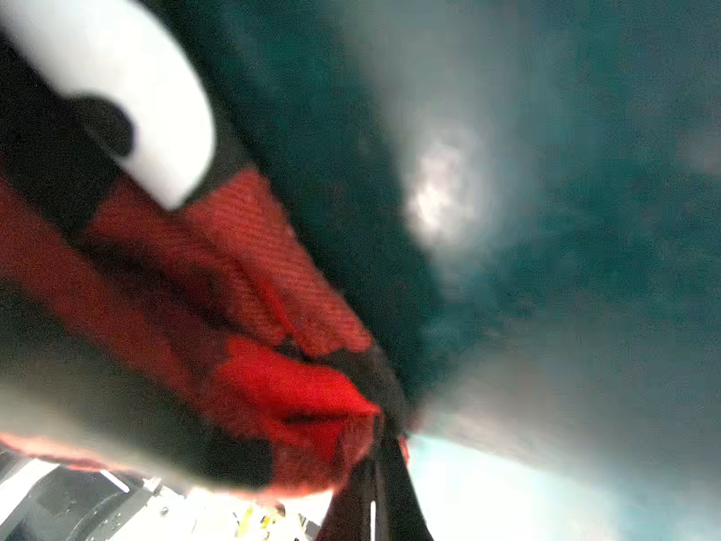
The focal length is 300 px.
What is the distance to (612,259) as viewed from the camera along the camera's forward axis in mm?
37

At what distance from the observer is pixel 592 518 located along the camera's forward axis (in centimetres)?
8.4

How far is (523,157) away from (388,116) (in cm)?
1.7

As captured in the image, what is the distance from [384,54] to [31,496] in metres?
0.465

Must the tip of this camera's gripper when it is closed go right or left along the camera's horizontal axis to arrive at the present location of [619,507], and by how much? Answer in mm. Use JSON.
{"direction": "right", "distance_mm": 63}

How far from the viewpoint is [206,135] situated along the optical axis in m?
0.049

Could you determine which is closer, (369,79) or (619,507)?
(369,79)

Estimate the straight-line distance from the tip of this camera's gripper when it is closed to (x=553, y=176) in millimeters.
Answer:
87

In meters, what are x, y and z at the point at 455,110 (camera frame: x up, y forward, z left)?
(0.017, 0.034, -0.011)

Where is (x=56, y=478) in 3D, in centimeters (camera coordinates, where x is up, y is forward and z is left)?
(-19.2, 30.9, 30.1)

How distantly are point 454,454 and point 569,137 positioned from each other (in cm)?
9.4

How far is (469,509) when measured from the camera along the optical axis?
0.414ft

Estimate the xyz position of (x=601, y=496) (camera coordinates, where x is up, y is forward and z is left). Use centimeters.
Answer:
(-5.1, 7.4, -5.9)

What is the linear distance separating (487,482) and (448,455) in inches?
0.61

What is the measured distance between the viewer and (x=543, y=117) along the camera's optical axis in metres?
0.031

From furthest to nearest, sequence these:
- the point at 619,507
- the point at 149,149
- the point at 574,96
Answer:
the point at 619,507, the point at 149,149, the point at 574,96

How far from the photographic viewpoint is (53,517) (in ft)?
0.964

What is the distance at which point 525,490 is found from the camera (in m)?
0.091

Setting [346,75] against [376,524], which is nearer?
[346,75]

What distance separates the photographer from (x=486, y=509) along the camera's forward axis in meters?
0.117

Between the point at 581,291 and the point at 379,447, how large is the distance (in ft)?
0.208

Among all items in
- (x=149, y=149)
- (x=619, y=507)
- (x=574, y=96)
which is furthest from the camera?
(x=619, y=507)

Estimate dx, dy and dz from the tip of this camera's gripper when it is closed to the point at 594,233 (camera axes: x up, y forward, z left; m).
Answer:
(0.052, -0.060, -0.028)

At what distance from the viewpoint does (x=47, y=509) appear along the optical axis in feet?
0.971

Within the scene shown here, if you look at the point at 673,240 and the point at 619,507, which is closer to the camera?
the point at 673,240
